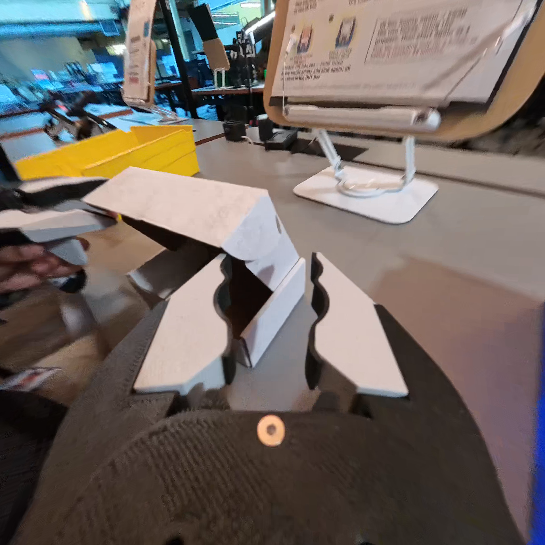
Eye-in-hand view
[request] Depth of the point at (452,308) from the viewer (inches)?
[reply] 9.3 inches
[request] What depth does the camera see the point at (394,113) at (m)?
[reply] 0.258 metres
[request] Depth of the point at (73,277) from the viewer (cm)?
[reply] 27.9 centimetres
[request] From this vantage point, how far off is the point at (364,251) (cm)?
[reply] 31.2 centimetres
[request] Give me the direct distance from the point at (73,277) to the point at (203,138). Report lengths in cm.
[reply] 76.2 centimetres
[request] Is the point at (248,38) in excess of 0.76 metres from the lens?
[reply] Yes
